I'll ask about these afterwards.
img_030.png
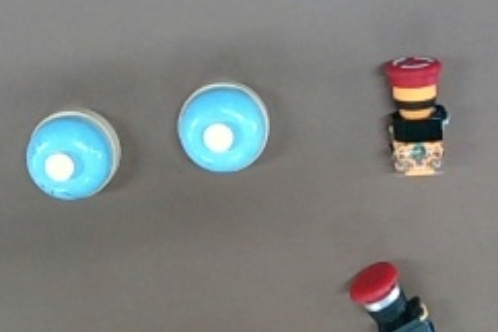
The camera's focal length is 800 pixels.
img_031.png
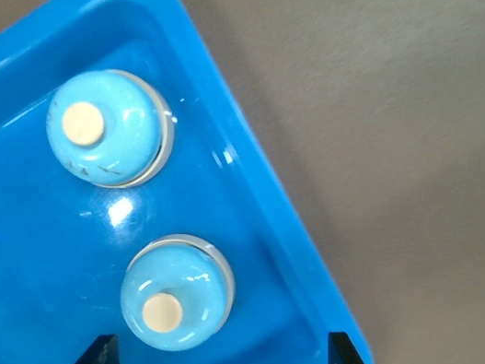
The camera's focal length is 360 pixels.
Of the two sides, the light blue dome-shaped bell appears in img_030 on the left.
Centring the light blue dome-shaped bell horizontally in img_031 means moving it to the right.
